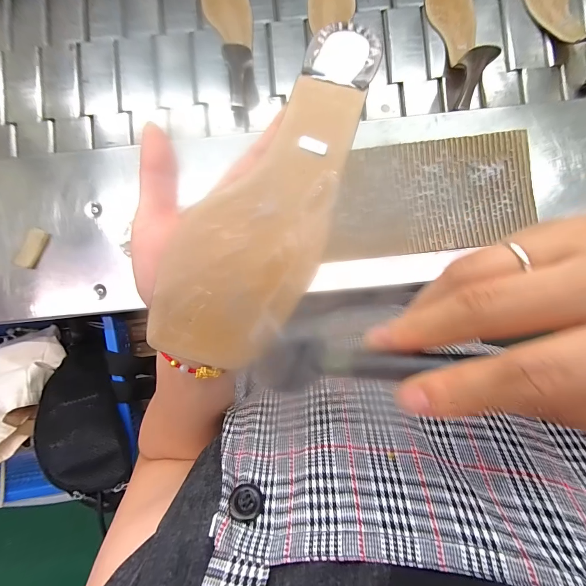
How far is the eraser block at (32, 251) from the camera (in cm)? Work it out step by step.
Opposite edges: (42, 229), (23, 268)
Actual span ≈ 6.4 cm
Apparent span = sqrt((42 - 23)^2 + (268 - 229)^2) = 43 px
Focal length ≈ 280 px
Distance = focal length * actual span / apparent span = 280 * 6.4 / 43 = 41.7 cm
